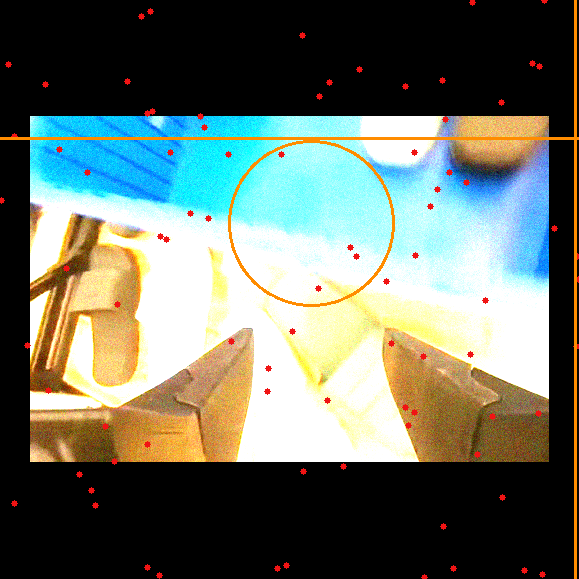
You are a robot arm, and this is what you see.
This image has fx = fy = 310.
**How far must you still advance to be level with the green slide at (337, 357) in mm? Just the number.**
211

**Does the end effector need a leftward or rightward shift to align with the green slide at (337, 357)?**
right

